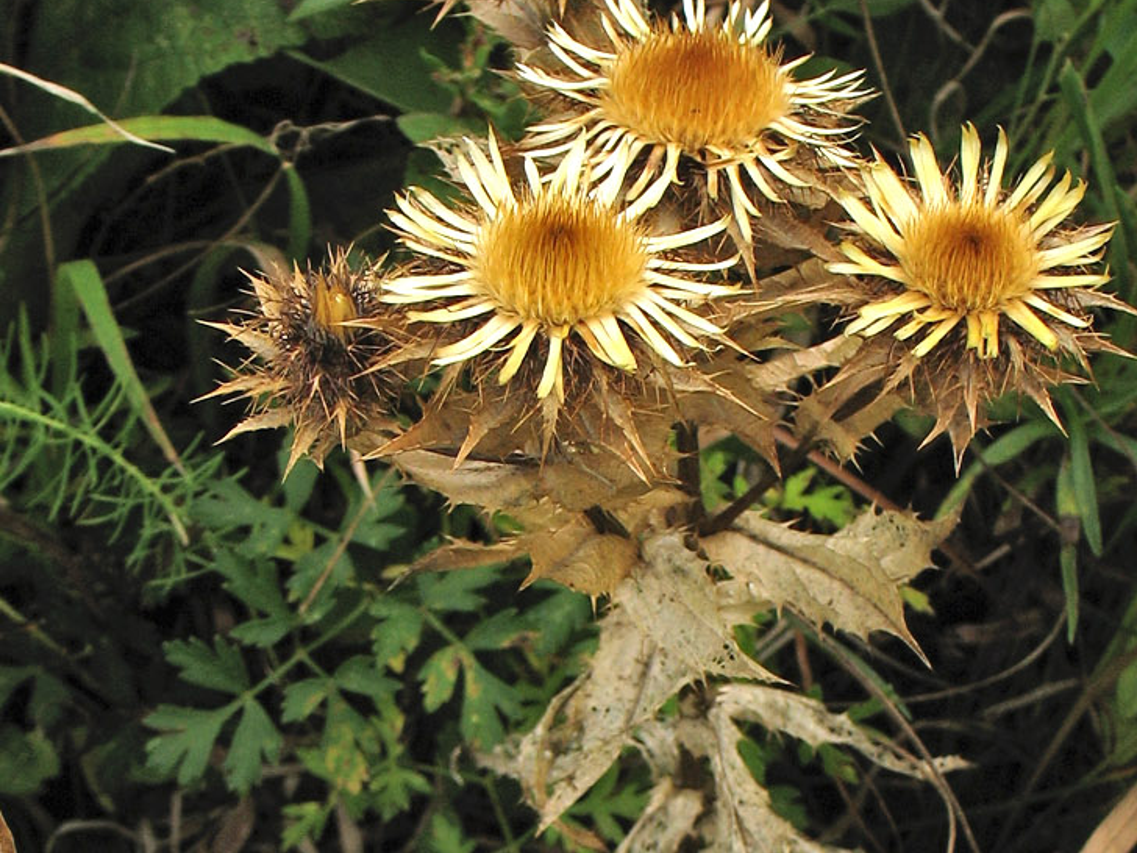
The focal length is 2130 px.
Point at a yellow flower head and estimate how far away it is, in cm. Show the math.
Pixel: (553, 272)
Edge pixels: (388, 222), (730, 294)
Span in pixels = √((730 − 388)² + (294 − 222)²) = 349 px
Actual span ≈ 2.9 cm
Distance from the camera = focal length × actual span ÷ span in pixels = 2130 × 2.9 ÷ 349 = 17.7 cm
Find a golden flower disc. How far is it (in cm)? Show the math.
Pixel: (694, 89)
Edge pixels: (603, 85), (789, 94)
Span in pixels = √((789 − 603)² + (94 − 85)²) = 186 px
Actual span ≈ 1.6 cm
Distance from the camera = focal length × actual span ÷ span in pixels = 2130 × 1.6 ÷ 186 = 18.3 cm
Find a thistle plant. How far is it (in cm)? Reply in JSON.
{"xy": [603, 431], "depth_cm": 17.9}
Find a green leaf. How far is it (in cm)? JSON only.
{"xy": [156, 16], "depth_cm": 26.0}
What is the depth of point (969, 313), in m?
0.177
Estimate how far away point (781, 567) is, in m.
0.199
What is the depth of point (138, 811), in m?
0.273
